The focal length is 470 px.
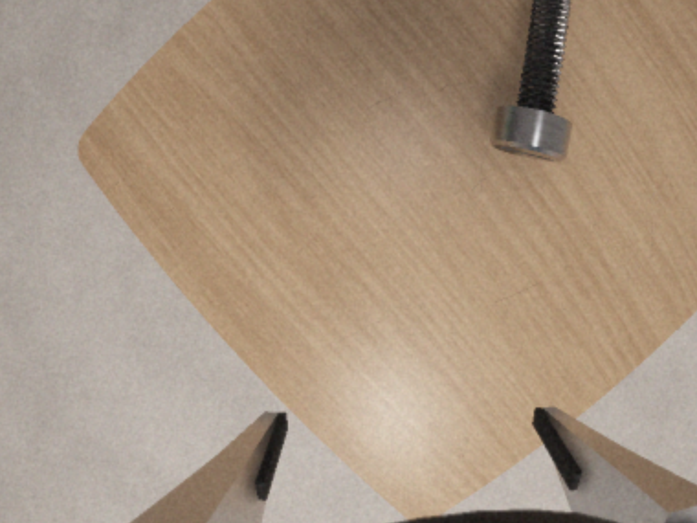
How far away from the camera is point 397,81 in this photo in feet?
0.593

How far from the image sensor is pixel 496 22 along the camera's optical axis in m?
0.173

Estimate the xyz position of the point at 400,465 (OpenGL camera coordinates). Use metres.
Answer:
(0.024, -0.097, -0.211)

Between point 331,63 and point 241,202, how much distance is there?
6.8 cm

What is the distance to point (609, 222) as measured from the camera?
0.184m

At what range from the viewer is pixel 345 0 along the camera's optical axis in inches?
6.92

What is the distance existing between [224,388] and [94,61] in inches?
6.51

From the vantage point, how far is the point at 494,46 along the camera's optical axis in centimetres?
17.5

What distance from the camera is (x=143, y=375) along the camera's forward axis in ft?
0.696

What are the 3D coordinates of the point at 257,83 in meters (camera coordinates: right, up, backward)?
(-0.038, 0.073, -0.184)

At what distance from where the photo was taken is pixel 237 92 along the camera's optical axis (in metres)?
0.186

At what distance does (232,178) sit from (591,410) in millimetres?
198

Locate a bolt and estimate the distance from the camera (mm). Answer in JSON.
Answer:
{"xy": [543, 57], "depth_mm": 155}

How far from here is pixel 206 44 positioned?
0.599ft

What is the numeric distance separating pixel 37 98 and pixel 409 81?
0.593 feet
